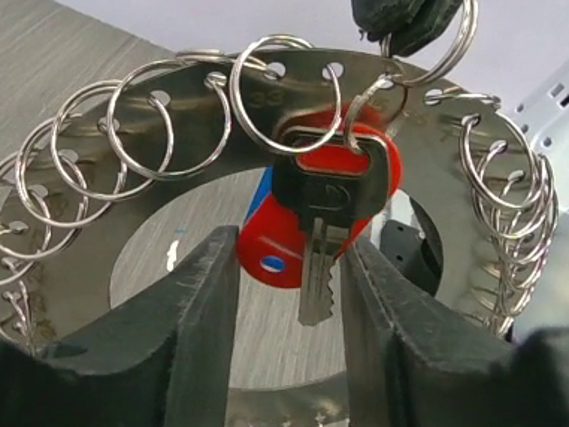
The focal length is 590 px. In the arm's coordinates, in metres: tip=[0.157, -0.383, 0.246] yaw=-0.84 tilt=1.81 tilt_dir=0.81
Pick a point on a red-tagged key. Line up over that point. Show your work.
Red-tagged key: at (327, 182)
Spot straight below the gripper: (287, 240)
Offset right in the image ≈ -0.001 m
Offset up in the image ≈ -0.014 m (measured in the arm's xy plane; from this camera angle, the point appears above the landing spot)
Image right, in the arm's axes = (cos(yaw), sin(yaw)) = (cos(-0.84), sin(-0.84)) = (0.667, -0.745)
Image up, in the arm's axes = (-sin(yaw), cos(yaw)) = (0.745, 0.667)
Move = offset right × image right + offset up × image up = -0.001 × (0.667, -0.745) + (-0.014) × (0.745, 0.667) = (-0.011, -0.009) m
New position = tip + move = (0.157, -0.383) + (-0.011, -0.009) = (0.146, -0.392) m
Distance to move = √((-0.011)² + (-0.009)²) = 0.014 m
Already lined up (within 0.02 m)? 0.014 < 0.02, so yes
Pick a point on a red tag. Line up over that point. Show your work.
Red tag: at (271, 245)
Spot straight below the gripper: (287, 240)
Offset right in the image ≈ -0.007 m
Offset up in the image ≈ -0.010 m
Image right, in the arm's axes = (cos(yaw), sin(yaw)) = (cos(-0.84), sin(-0.84)) = (0.667, -0.745)
Image up, in the arm's axes = (-sin(yaw), cos(yaw)) = (0.745, 0.667)
Move = offset right × image right + offset up × image up = -0.007 × (0.667, -0.745) + (-0.010) × (0.745, 0.667) = (-0.012, -0.001) m
New position = tip + move = (0.157, -0.383) + (-0.012, -0.001) = (0.145, -0.384) m
Distance to move = √((-0.012)² + (-0.001)²) = 0.012 m
Already lined up (within 0.02 m)? 0.012 < 0.02, so yes
